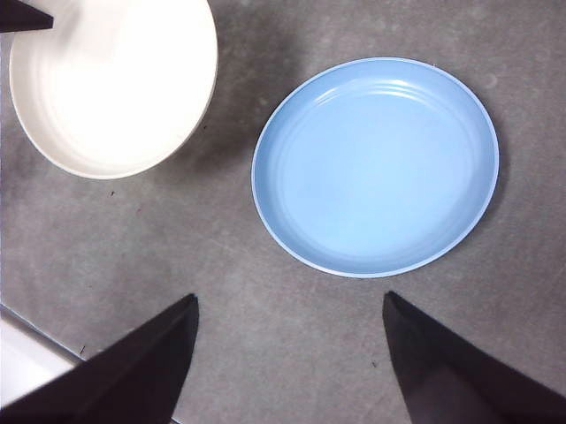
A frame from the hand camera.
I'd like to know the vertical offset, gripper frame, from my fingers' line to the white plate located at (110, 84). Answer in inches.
1.9 inches up
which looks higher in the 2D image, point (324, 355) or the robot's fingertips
the robot's fingertips
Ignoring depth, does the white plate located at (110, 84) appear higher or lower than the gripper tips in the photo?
higher
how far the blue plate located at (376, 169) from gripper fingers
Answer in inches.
9.6 inches
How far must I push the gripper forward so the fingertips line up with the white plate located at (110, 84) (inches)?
11.0 inches
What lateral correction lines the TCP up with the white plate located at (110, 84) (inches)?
6.4 inches to the left
